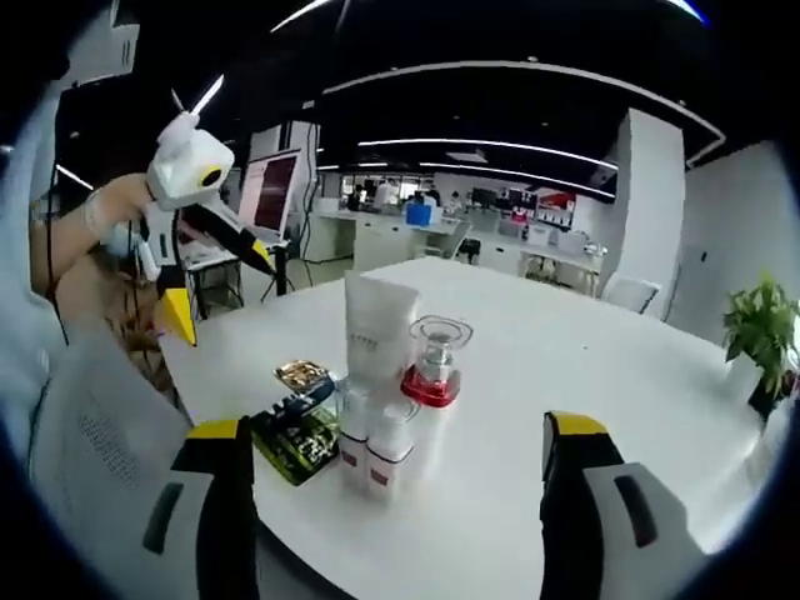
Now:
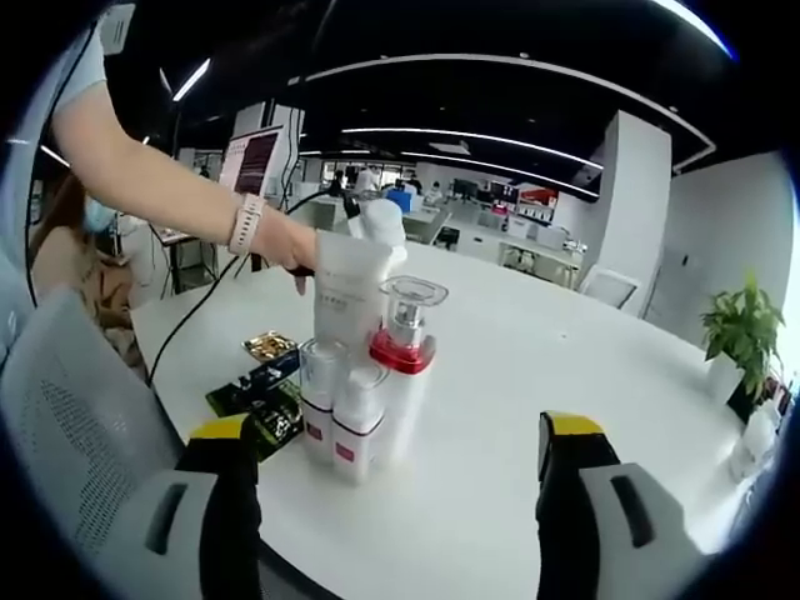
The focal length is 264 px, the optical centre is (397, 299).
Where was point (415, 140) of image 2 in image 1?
[432, 150]
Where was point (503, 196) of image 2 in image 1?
[521, 203]
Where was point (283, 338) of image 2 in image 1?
[313, 364]
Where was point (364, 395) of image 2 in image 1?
[397, 428]
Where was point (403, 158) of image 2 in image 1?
[420, 169]
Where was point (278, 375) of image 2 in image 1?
[310, 402]
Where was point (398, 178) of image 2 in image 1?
[416, 189]
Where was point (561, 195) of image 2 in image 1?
[579, 198]
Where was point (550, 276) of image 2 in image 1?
[572, 282]
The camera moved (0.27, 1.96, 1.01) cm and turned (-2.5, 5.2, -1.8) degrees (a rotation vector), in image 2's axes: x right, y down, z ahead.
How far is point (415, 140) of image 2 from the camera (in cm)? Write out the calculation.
In image 1: (432, 150)
Lens distortion: too large to triangulate
Depth ~ 459.1 cm
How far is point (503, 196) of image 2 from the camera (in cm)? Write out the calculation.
In image 1: (521, 203)
Lens distortion: too large to triangulate
Depth ~ 444.7 cm
